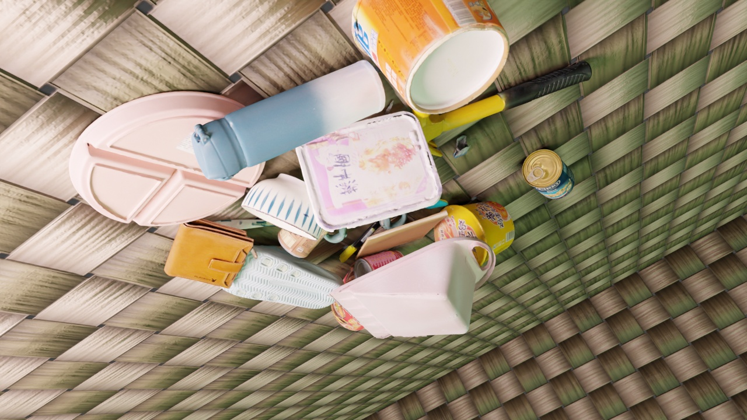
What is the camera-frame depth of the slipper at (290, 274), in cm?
93.2
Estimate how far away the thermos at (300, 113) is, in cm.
60.2
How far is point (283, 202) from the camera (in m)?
0.716
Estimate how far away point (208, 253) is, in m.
0.790
